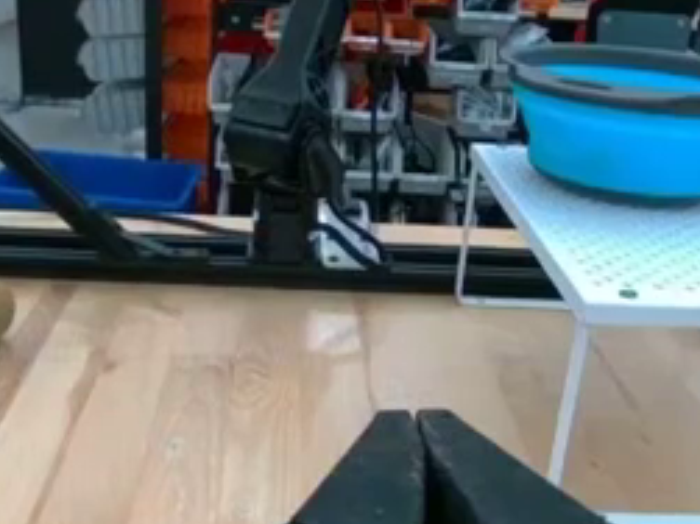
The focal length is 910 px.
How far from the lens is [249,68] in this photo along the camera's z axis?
252.2cm

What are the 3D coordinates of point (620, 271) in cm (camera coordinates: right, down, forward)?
(14.3, 0.5, 48.1)

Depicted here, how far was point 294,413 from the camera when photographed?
0.58m

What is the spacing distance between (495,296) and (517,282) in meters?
0.03

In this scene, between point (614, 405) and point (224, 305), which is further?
point (224, 305)

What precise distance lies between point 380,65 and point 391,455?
93.19 inches

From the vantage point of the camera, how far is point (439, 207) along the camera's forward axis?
2.43 metres

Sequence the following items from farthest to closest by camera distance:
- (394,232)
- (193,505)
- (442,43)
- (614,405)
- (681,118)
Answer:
1. (442,43)
2. (394,232)
3. (614,405)
4. (681,118)
5. (193,505)

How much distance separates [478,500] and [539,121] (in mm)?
542

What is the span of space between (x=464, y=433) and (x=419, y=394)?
1.737 ft

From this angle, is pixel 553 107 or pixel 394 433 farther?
pixel 553 107

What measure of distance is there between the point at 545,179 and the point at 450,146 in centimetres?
183.5

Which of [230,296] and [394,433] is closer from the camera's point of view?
[394,433]

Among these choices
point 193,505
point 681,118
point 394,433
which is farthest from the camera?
point 681,118

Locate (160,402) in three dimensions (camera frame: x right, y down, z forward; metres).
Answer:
(-0.125, 0.092, 0.584)

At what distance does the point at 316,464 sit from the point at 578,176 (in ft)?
0.83

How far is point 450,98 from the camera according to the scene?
2429mm

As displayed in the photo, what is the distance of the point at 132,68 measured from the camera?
2.78 metres

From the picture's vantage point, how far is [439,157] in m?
2.50

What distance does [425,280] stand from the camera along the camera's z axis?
78.5cm

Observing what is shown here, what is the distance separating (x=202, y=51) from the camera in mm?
2695

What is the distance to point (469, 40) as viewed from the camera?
2.35 metres

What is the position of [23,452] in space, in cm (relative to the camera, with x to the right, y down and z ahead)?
(-19.3, 11.3, 52.1)
